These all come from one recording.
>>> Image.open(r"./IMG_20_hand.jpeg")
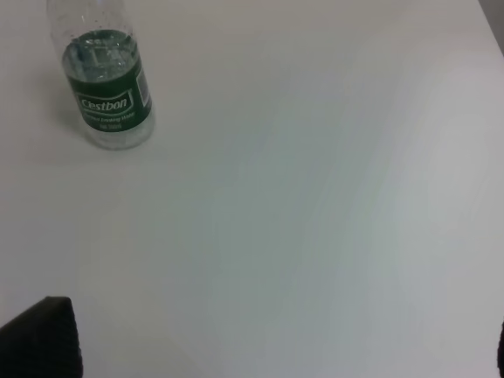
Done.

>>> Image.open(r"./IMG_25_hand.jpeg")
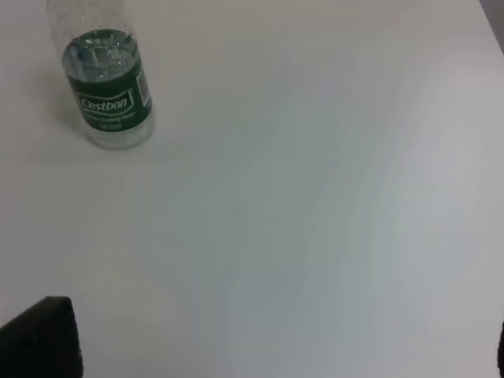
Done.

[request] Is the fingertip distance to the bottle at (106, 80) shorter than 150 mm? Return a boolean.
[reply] false
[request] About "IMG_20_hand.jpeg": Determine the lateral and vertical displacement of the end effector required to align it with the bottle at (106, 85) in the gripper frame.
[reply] Needs 118 mm to the left and 7 mm up to point at the bottle at (106, 85).
